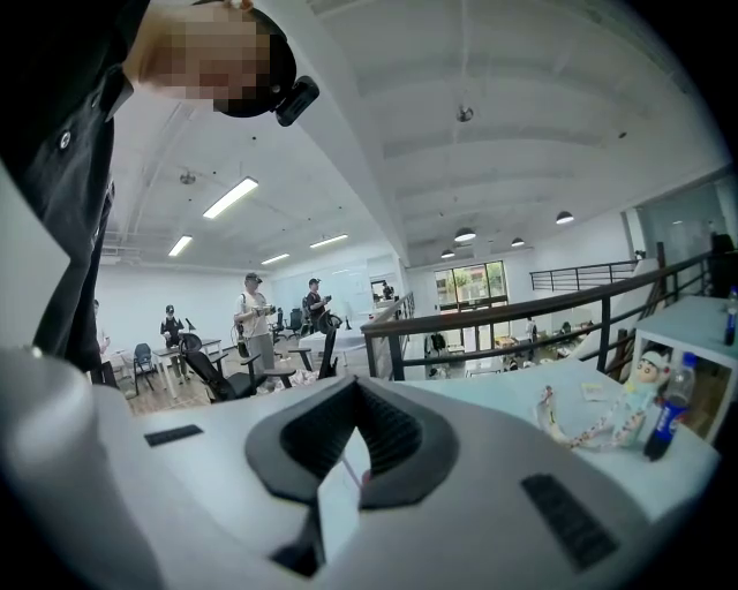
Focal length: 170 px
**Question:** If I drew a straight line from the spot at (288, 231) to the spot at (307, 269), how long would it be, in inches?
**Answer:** 55.1 in.

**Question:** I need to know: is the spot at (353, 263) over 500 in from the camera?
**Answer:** No.

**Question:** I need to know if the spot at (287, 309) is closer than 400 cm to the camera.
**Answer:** No.

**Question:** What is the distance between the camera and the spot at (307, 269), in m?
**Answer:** 5.785 m.

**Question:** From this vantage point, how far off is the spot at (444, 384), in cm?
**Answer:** 68.9 cm.

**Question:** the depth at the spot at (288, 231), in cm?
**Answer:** 498.1 cm.

